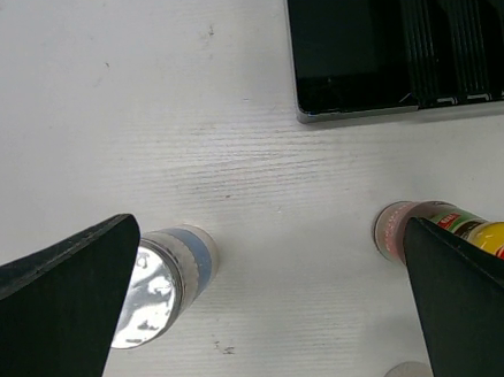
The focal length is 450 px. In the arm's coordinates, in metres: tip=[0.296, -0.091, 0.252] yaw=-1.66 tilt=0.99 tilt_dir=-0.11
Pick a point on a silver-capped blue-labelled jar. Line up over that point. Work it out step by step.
Silver-capped blue-labelled jar: at (175, 264)
Going straight down, the gripper lands at: (273, 222)
Offset right in the image ≈ -0.054 m
Offset up in the image ≈ -0.024 m
Image right, in the arm's axes = (cos(yaw), sin(yaw)) = (cos(-1.66), sin(-1.66)) = (-0.089, -0.996)
Image up, in the arm's axes = (-sin(yaw), cos(yaw)) = (0.996, -0.089)
Move = offset right × image right + offset up × image up = -0.054 × (-0.089, -0.996) + (-0.024) × (0.996, -0.089) = (-0.019, 0.056) m
Target = tip + move = (0.296, -0.091) + (-0.019, 0.056) = (0.277, -0.035) m
Distance to move = √((-0.019)² + 0.056²) = 0.059 m
Lined up before the move (within 0.02 m)? 0.059 ≥ 0.02, so no
